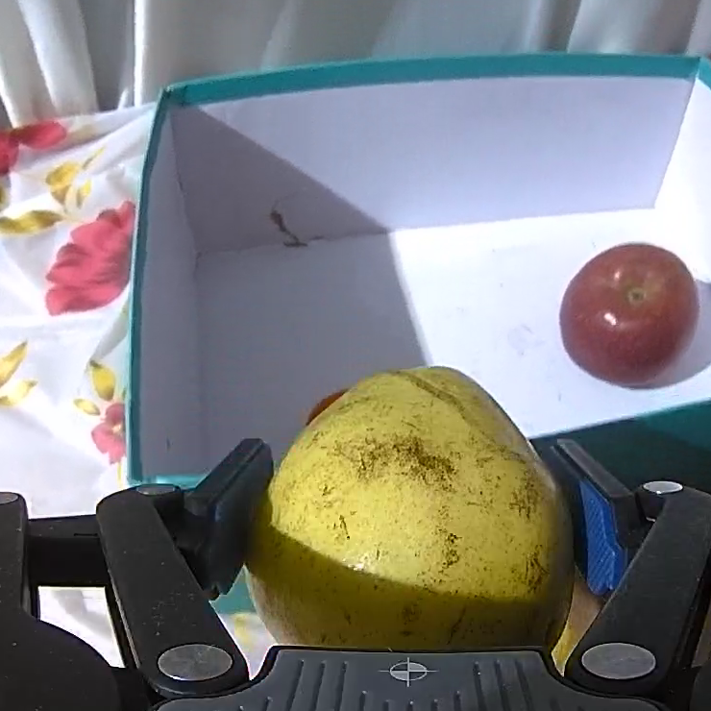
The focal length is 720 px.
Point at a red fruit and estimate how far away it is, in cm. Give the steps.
Position in the image: (630, 306)
Edges: (582, 367), (676, 256)
Size in the image = √((676 - 582)² + (367 - 256)²) = 145 px
Actual size ≈ 6.8 cm
Depth = focal length × actual size / size in the image = 720 × 6.8 / 145 = 33.8 cm
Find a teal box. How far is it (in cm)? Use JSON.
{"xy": [336, 224], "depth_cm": 39.5}
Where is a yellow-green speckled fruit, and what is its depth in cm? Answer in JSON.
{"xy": [411, 524], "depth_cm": 9.9}
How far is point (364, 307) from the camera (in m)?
0.365
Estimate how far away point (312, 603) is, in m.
0.102
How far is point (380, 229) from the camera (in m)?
0.402
